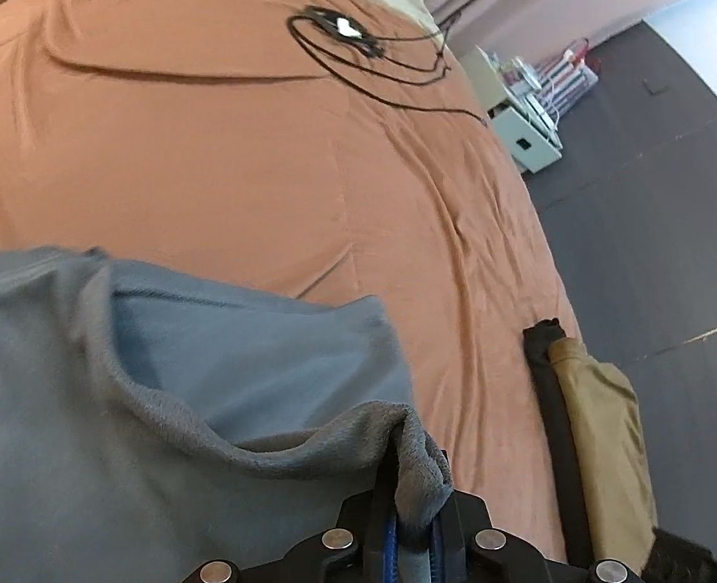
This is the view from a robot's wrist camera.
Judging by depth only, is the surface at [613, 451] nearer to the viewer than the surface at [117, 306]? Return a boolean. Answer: False
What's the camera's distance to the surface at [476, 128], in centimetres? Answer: From where the picture was taken, the surface at [476, 128] is about 51.9 cm away.
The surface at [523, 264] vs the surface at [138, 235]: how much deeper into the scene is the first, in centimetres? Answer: Along the viewing axis, the surface at [523, 264] lies beyond the surface at [138, 235] by 27.9 cm.
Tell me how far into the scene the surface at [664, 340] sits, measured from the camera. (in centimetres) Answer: In this image, the depth of the surface at [664, 340] is roughly 98.6 cm.
